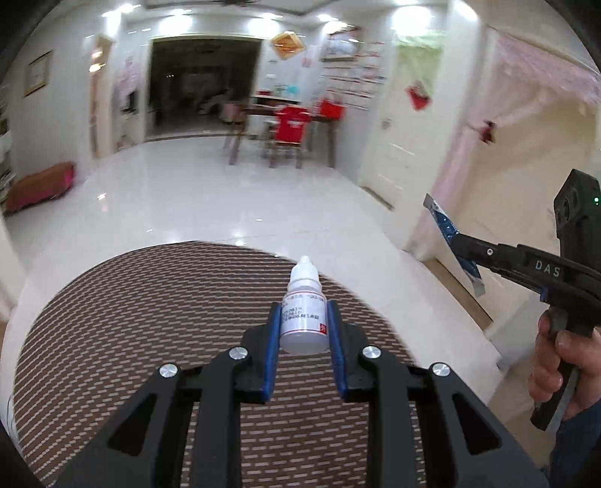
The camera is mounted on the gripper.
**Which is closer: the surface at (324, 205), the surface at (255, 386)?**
The surface at (255, 386), it seems.

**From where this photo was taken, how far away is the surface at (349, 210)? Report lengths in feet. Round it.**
7 ft or so.

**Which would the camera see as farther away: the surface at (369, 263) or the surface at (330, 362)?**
Looks like the surface at (369, 263).

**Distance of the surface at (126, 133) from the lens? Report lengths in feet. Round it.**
The surface at (126, 133) sits about 9 ft away.

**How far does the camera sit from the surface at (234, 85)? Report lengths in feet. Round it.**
The surface at (234, 85) sits about 12 ft away.

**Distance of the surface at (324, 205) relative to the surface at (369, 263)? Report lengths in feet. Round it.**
Close to 3 ft.

